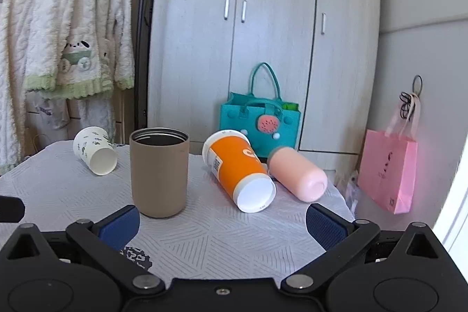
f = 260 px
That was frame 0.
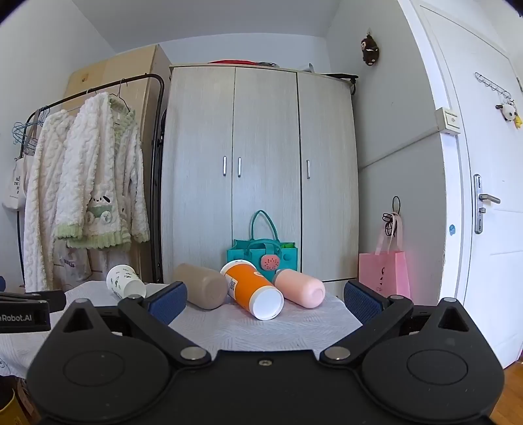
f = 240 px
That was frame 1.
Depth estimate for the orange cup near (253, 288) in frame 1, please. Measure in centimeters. 39.4 centimeters.
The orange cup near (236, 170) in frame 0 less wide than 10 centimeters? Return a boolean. True
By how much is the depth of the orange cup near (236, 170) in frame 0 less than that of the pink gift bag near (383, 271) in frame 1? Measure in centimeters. 58.0 centimeters.
